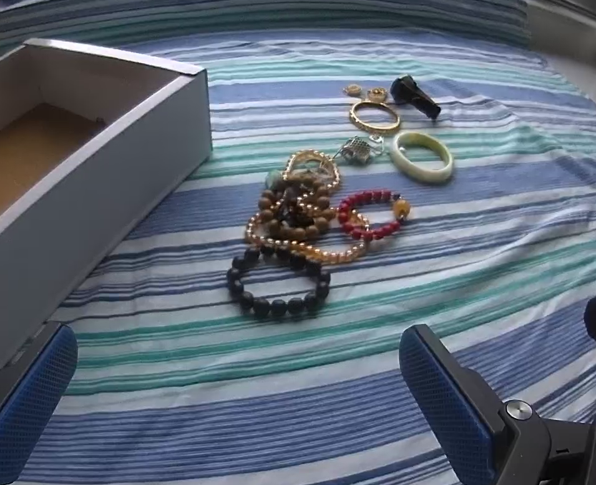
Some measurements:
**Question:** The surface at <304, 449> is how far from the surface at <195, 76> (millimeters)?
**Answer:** ~307 millimeters.

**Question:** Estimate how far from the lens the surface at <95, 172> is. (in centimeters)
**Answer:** ~24.6 centimeters.

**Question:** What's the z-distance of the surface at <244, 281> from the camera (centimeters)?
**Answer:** ~30.0 centimeters.

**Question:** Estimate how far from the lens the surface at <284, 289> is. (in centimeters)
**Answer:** ~30.0 centimeters.

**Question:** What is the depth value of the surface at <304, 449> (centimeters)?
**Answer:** ~22.4 centimeters.

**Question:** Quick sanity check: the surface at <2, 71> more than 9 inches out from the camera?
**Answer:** Yes.

